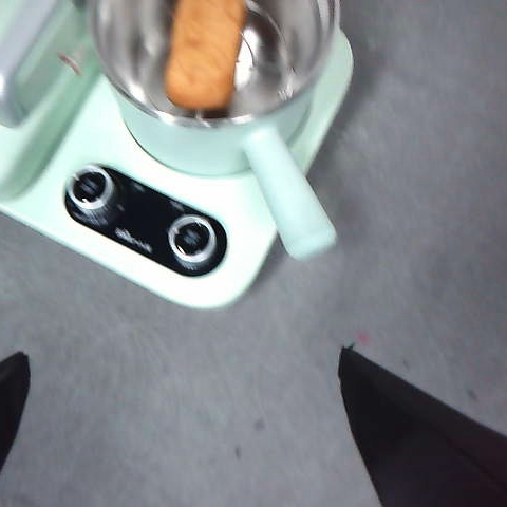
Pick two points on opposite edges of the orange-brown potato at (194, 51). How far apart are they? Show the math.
Physical size ≈ 4.3 cm
Edge pixels: (170, 47), (236, 58)
Size in the image = √((236 - 170)² + (58 - 47)²) = 67 px
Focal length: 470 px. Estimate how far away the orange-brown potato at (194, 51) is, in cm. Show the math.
Depth = focal length · physical size / size in the image = 470 · 4.3 / 67 = 30.2 cm
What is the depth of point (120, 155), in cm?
37.6
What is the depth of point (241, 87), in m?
0.331
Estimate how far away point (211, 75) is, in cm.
29.9
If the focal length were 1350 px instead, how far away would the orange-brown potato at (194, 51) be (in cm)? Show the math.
Depth = focal length · physical size / size in the image = 1350 · 4.3 / 67 = 86.6 cm
